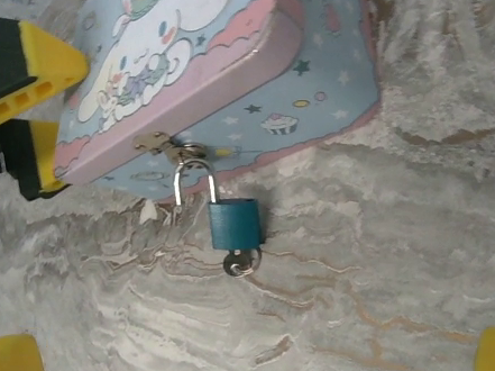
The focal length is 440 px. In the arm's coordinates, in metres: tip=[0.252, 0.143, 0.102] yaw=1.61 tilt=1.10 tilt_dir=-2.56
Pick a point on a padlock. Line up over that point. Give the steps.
Padlock: pixel (236, 229)
Spot straight below the gripper: (441, 360)
Offset right in the image ≈ -0.080 m
Offset up in the image ≈ 0.062 m
Image right, in the arm's axes = (cos(yaw), sin(yaw)) = (cos(1.61), sin(1.61)) = (-0.039, 0.999)
Image up, in the arm's axes = (-sin(yaw), cos(yaw)) = (-0.999, -0.039)
Move = offset right × image right + offset up × image up = -0.080 × (-0.039, 0.999) + 0.062 × (-0.999, -0.039) = (-0.059, -0.082) m
New position = tip + move = (0.252, 0.143) + (-0.059, -0.082) = (0.193, 0.061) m
Distance to move = √((-0.059)² + (-0.082)²) = 0.101 m
Lined up already (within 0.02 m)? 0.101 ≥ 0.02, so no
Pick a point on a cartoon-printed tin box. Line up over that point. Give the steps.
Cartoon-printed tin box: pixel (223, 38)
Spot straight below the gripper: (441, 360)
Offset right in the image ≈ -0.025 m
Offset up in the image ≈ 0.110 m
Image right, in the arm's axes = (cos(yaw), sin(yaw)) = (cos(1.61), sin(1.61)) = (-0.039, 0.999)
Image up, in the arm's axes = (-sin(yaw), cos(yaw)) = (-0.999, -0.039)
Move = offset right × image right + offset up × image up = -0.025 × (-0.039, 0.999) + 0.110 × (-0.999, -0.039) = (-0.109, -0.029) m
New position = tip + move = (0.252, 0.143) + (-0.109, -0.029) = (0.143, 0.114) m
Distance to move = √((-0.109)² + (-0.029)²) = 0.113 m
Lined up already (within 0.02 m)? 0.113 ≥ 0.02, so no
